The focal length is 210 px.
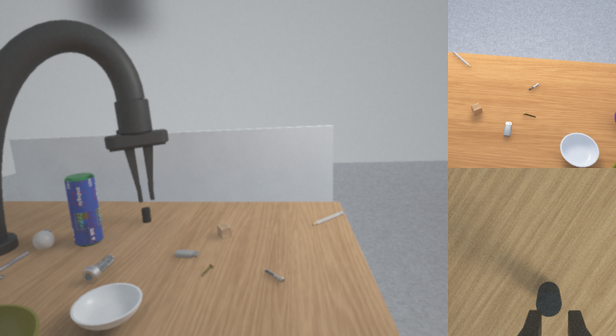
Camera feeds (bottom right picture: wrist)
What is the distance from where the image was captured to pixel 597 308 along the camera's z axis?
0.596 feet

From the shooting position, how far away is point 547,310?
153 millimetres

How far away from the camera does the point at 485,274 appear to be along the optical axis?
0.19 meters

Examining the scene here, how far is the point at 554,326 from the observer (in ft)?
0.61

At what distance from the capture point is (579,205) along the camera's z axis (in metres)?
0.17

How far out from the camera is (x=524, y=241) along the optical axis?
7.11 inches

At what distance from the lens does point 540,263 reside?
0.596 ft

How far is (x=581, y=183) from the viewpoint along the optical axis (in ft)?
0.56

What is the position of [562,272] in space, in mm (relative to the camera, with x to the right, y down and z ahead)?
(27, 18, 181)

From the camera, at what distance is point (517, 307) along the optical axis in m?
0.19
